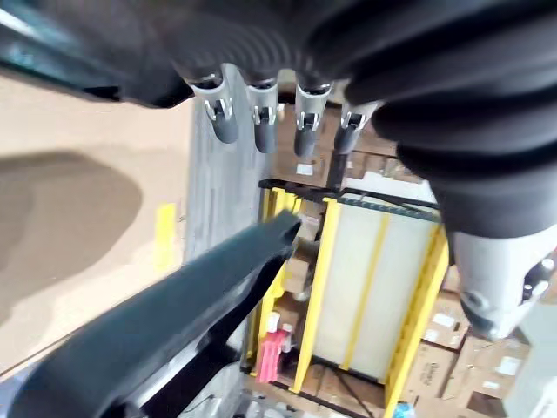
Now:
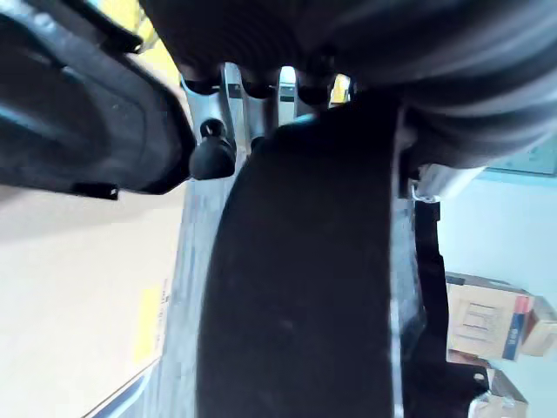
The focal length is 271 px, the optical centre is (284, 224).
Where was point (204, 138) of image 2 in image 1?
moved
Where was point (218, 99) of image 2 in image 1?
on the gripper
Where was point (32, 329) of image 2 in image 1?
[60, 204]
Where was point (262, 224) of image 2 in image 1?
moved
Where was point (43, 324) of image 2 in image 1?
[70, 202]
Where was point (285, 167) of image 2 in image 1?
moved
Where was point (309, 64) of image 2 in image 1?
on the gripper
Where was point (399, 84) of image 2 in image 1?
on the gripper
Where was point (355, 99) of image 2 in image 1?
on the gripper
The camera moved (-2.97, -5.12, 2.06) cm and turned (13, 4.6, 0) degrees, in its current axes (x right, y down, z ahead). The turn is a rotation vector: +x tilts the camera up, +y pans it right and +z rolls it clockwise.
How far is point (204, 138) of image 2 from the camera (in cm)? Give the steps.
In image 1: it moved, so can't triangulate
Depth ≈ 10.8 cm
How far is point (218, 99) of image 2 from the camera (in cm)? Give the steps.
In image 1: it moves with the camera, so can't triangulate
Depth ≈ 10.1 cm
